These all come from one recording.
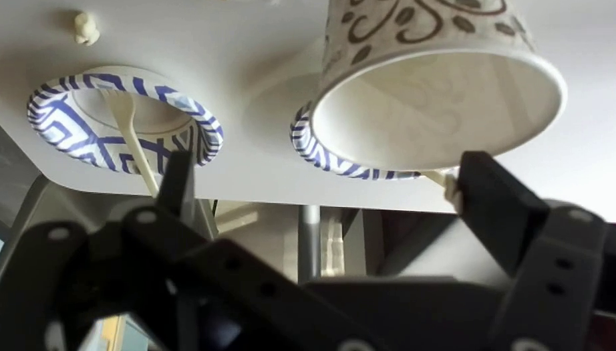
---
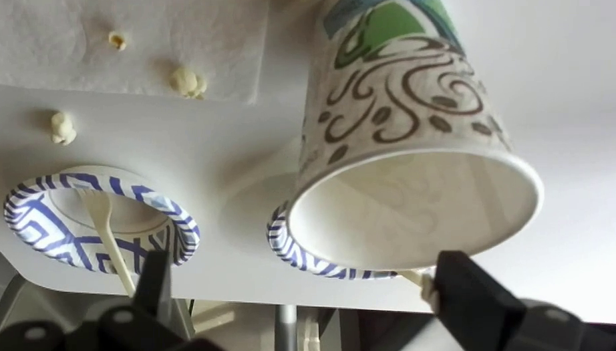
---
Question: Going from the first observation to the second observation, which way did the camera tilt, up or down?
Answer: Up

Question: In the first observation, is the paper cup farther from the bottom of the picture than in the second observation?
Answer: Yes

